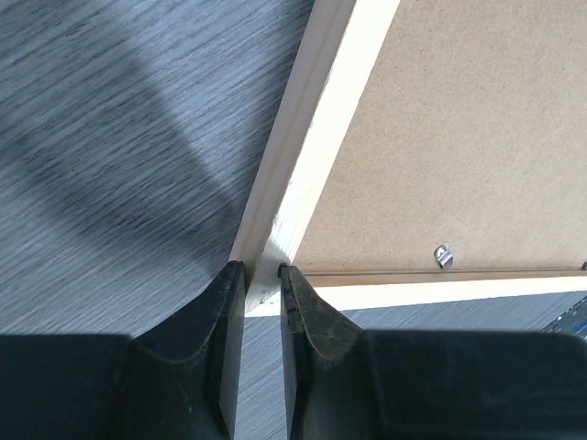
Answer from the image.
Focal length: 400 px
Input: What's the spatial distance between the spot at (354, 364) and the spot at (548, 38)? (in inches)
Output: 7.2
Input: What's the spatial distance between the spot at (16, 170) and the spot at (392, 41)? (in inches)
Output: 4.8
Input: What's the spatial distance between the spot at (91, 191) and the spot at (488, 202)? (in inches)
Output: 7.3
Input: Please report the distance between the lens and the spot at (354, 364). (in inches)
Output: 1.5
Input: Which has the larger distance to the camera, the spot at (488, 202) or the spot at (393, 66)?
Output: spot at (488, 202)
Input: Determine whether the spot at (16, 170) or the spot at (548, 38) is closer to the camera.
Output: spot at (16, 170)
